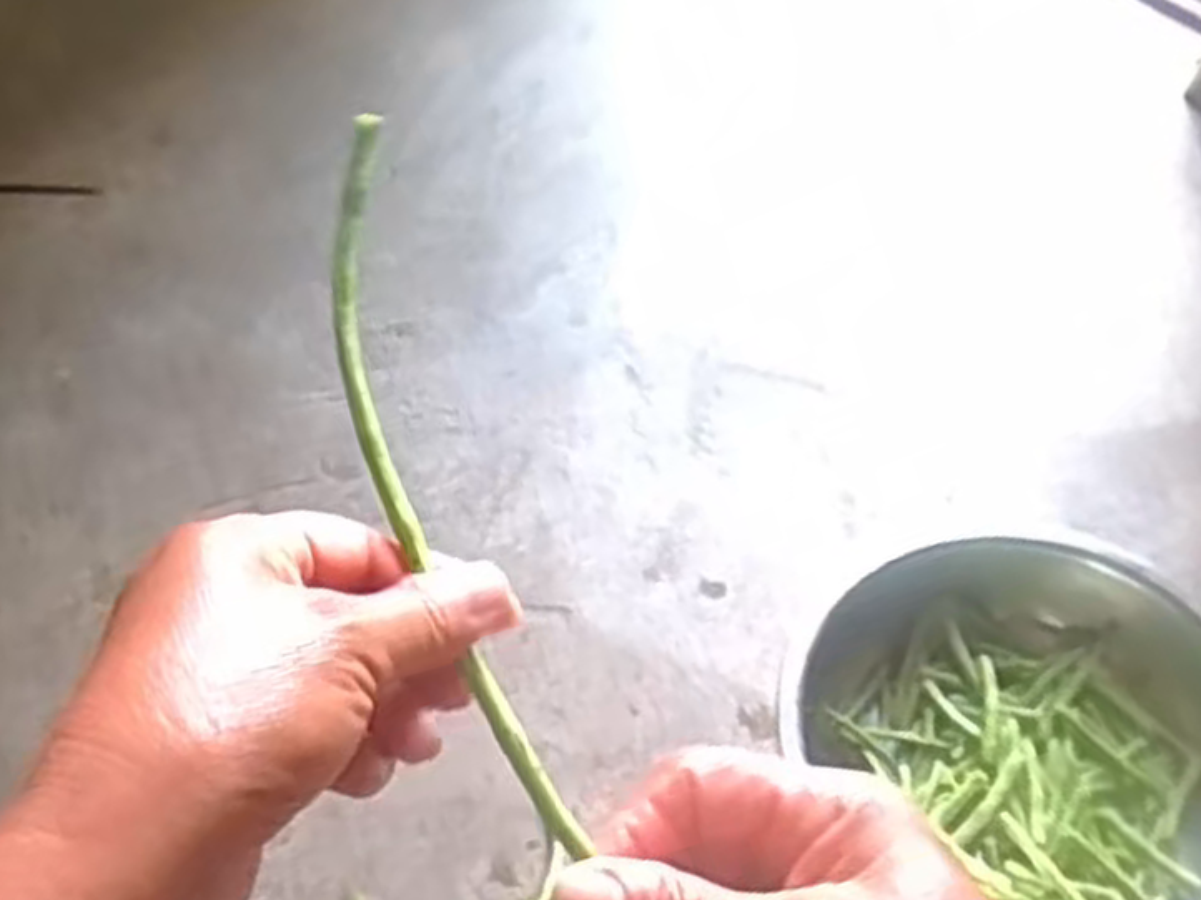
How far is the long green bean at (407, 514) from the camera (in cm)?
33.0
